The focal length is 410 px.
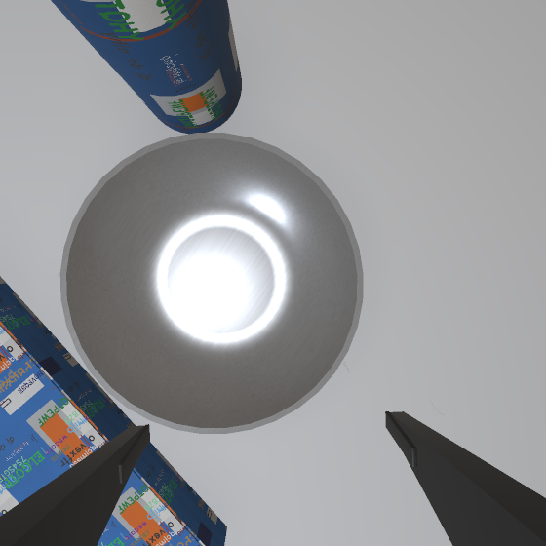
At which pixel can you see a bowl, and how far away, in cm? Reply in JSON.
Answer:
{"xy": [212, 283], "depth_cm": 23.1}

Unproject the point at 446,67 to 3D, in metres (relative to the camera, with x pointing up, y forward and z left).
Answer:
(0.113, 0.227, -0.096)

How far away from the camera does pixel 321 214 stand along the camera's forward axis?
0.683 ft

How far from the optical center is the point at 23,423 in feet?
0.690

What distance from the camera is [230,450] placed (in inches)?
9.53

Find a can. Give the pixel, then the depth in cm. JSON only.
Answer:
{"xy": [167, 55], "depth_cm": 13.4}

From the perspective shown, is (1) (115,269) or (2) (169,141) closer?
(2) (169,141)

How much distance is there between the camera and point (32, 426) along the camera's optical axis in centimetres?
21.0

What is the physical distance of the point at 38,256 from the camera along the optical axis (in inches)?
9.20

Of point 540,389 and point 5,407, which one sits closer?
point 5,407

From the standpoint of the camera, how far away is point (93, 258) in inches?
8.29

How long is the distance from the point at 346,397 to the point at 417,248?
95mm

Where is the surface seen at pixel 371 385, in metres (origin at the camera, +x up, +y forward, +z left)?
(-0.066, 0.239, -0.058)

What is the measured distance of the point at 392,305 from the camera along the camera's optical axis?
0.775 feet

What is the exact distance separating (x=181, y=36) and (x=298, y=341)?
0.153 m

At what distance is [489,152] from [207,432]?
214 mm

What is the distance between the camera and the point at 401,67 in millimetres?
227

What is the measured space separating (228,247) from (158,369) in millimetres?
77
